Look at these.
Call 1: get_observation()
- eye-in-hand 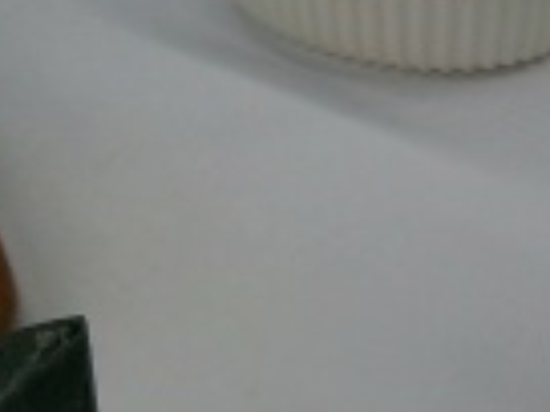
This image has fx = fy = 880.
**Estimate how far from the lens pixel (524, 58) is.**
approximately 11.4 inches

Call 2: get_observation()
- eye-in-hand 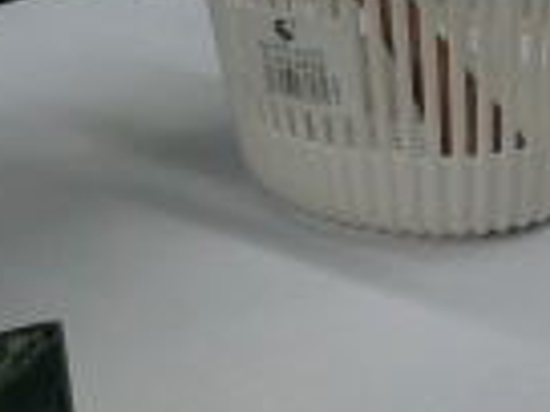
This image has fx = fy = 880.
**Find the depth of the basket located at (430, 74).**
approximately 10.3 inches

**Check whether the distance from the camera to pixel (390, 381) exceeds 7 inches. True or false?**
true

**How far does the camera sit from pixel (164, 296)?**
approximately 11.1 inches

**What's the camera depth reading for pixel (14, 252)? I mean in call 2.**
approximately 12.6 inches

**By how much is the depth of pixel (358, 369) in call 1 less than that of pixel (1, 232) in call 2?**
5.6 inches

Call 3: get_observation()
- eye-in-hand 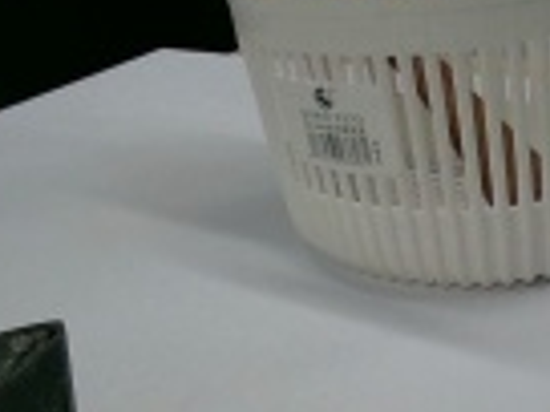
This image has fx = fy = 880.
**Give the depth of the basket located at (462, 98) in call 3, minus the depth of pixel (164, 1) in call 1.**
-3.7 inches

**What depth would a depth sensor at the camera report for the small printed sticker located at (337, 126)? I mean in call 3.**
approximately 11.2 inches

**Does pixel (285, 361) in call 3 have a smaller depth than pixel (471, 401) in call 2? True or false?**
false

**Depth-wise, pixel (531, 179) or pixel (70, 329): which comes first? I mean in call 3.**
pixel (531, 179)

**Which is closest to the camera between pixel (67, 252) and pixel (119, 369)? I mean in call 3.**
pixel (119, 369)

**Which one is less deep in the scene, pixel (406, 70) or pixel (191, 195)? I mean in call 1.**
pixel (191, 195)

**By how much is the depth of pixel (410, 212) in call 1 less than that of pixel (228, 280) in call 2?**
1.9 inches

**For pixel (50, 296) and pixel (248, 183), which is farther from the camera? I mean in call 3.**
pixel (248, 183)

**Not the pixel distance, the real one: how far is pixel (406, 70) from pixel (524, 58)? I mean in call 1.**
approximately 1.5 inches

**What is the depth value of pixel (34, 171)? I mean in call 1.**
approximately 10.6 inches

